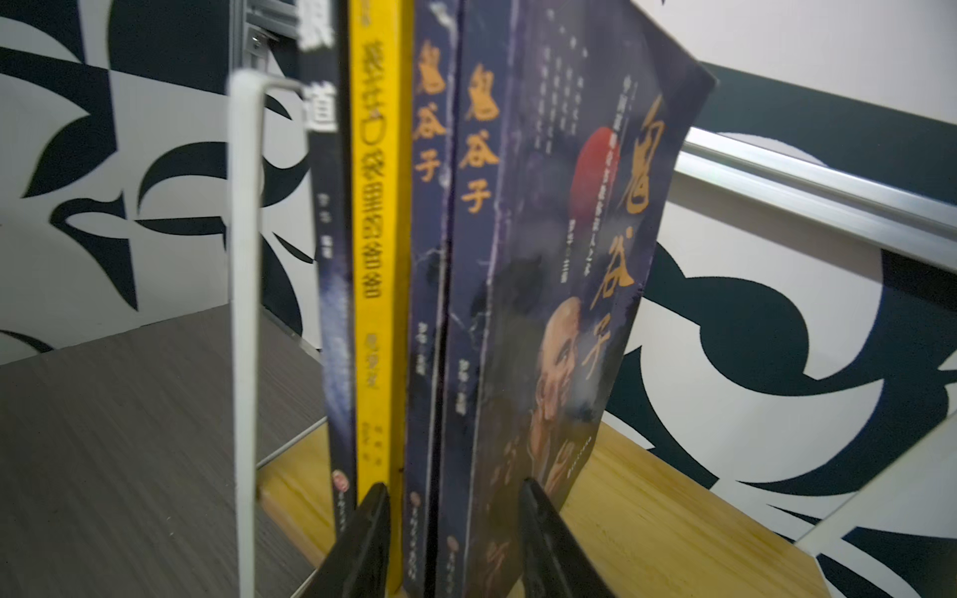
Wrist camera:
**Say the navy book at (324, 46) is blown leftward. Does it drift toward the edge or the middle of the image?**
the edge

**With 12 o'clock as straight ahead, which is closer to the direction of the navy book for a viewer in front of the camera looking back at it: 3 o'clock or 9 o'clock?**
3 o'clock

